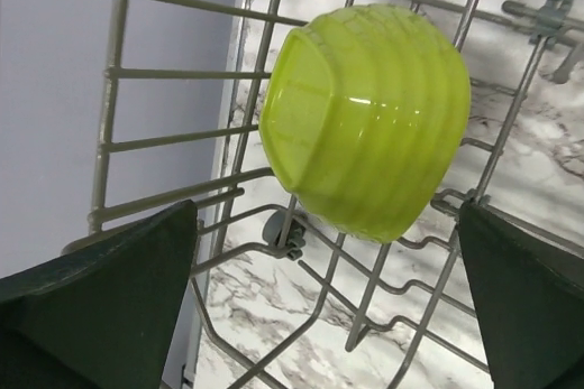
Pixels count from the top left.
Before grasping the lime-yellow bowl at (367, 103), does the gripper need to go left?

nope

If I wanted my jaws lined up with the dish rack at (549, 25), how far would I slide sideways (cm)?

right 9.6 cm

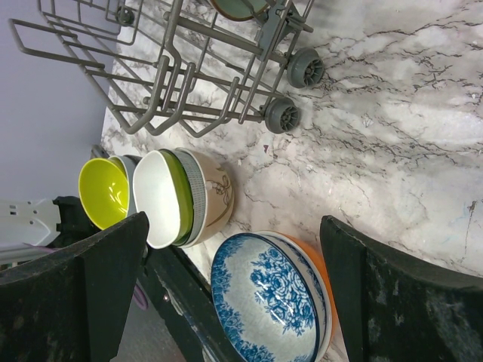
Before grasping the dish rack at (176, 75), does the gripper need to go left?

yep

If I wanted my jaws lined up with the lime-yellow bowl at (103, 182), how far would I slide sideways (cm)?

left 21.4 cm

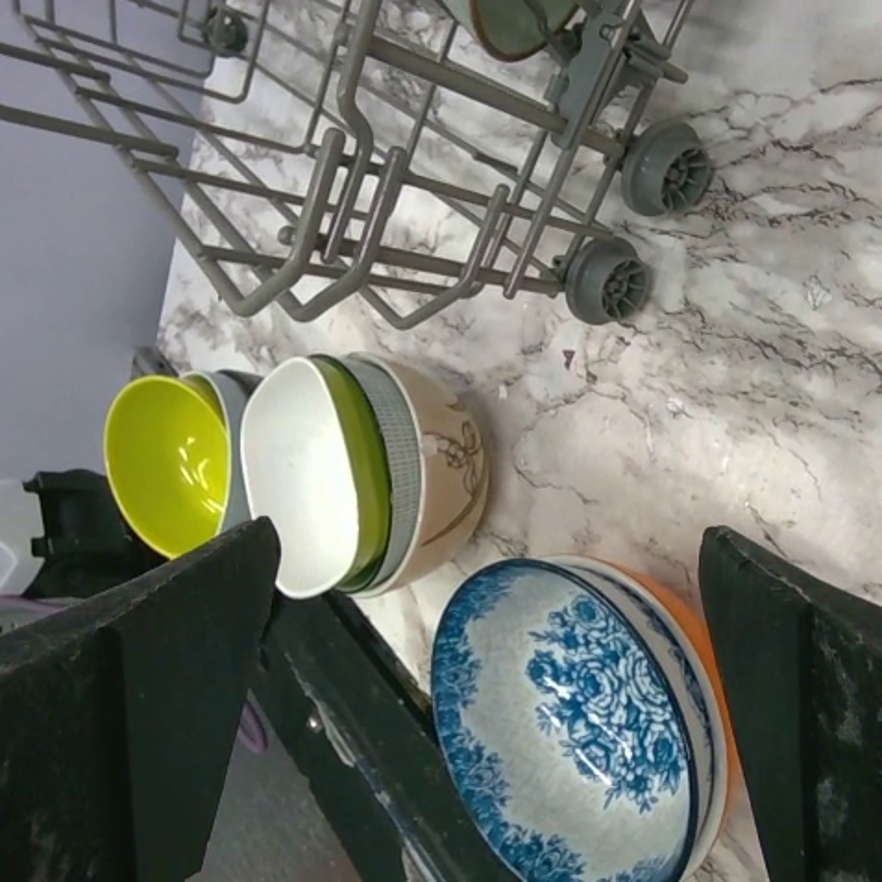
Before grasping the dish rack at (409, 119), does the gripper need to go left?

yep

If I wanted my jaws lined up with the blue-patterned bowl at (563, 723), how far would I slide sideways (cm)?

right 2.6 cm

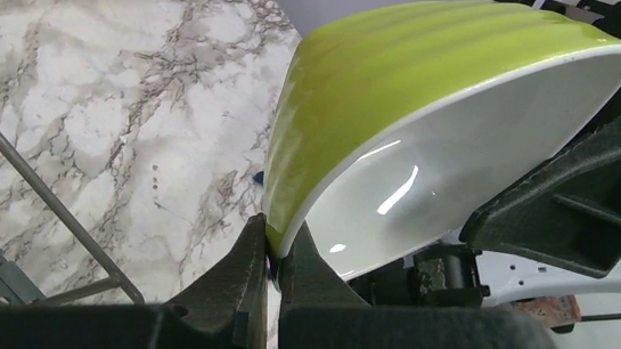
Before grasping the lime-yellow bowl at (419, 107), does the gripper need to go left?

nope

